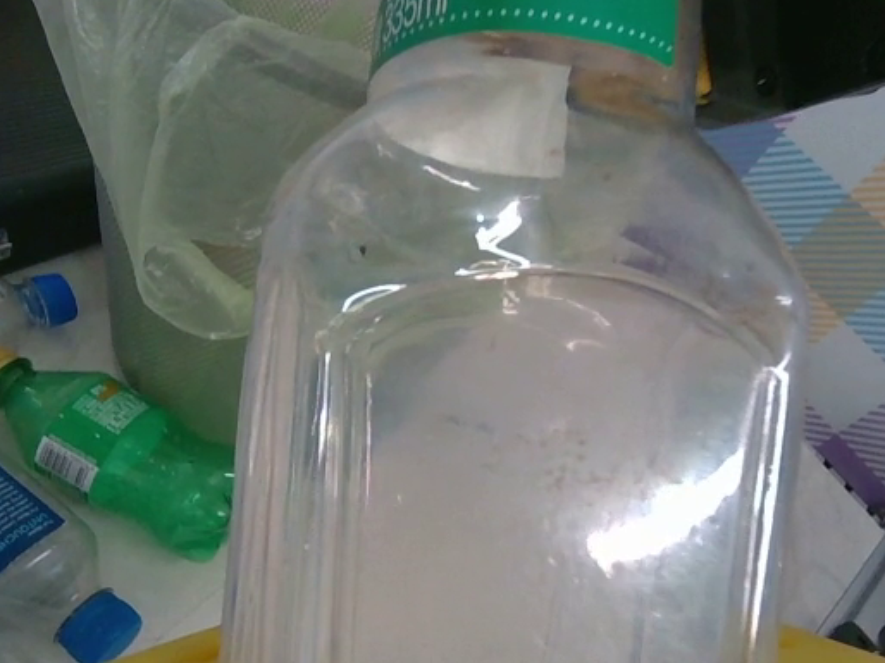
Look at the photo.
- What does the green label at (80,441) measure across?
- Approximately 30mm.
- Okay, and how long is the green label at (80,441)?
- Approximately 54mm.
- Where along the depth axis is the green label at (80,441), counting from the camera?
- Approximately 332mm.
